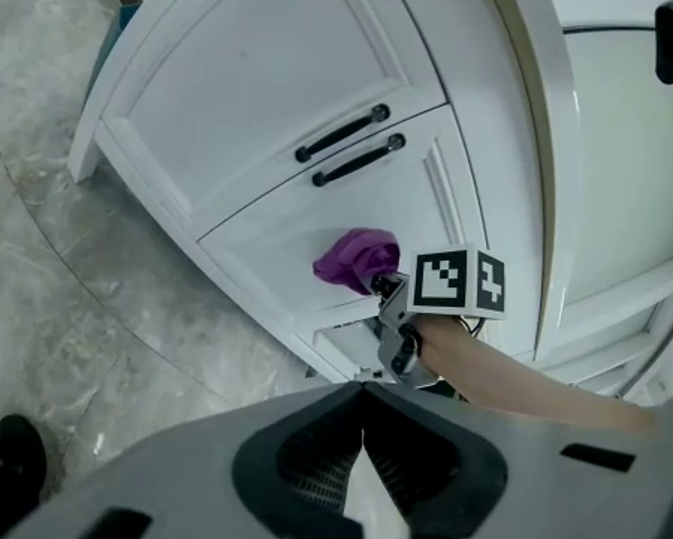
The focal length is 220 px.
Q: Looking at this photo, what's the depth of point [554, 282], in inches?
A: Approximately 11.3 in.
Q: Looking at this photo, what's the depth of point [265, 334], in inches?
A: Approximately 27.9 in.
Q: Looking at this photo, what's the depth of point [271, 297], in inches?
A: Approximately 18.0 in.
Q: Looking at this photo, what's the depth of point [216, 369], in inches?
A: Approximately 20.7 in.
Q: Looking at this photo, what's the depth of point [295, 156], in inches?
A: Approximately 10.5 in.
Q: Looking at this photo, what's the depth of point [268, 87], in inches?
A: Approximately 8.7 in.
